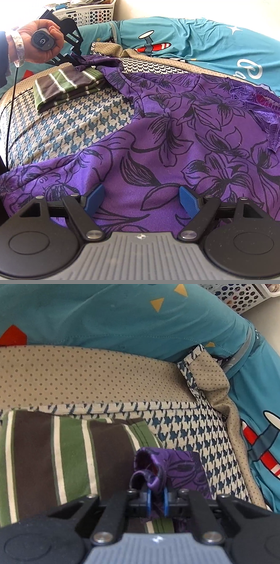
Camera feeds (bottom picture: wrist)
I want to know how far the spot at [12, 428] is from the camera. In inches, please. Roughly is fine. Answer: ~5in
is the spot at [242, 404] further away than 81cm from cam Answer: no
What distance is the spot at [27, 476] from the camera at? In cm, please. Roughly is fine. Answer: ~13cm
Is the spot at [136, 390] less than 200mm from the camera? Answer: no
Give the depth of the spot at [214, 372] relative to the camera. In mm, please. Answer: ~319mm
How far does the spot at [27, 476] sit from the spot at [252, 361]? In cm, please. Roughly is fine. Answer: ~42cm
